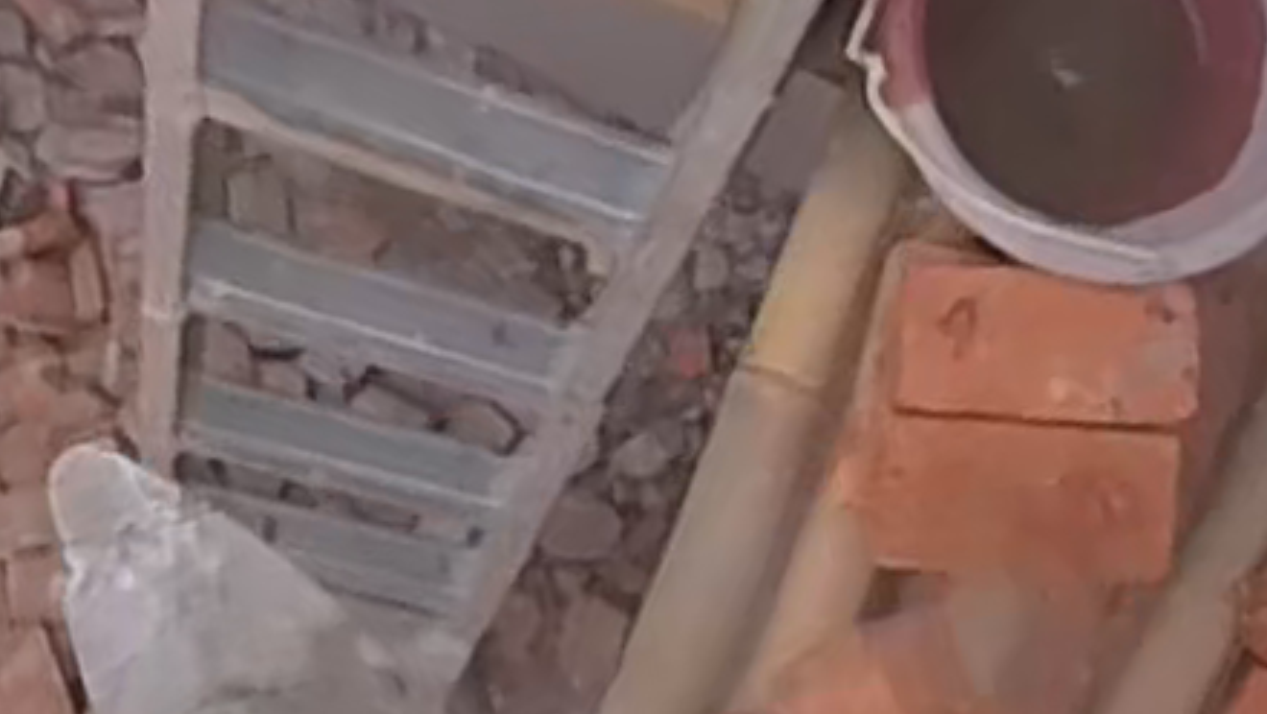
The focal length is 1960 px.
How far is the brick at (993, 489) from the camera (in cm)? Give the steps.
Edge pixels: (842, 481), (1186, 508)
Real size ≈ 18.5 cm
Apparent size = sqrt((1186 - 842)^2 + (508 - 481)^2) = 345 px
Distance from the camera = focal length * real size / apparent size = 1960 * 18.5 / 345 = 105.1 cm
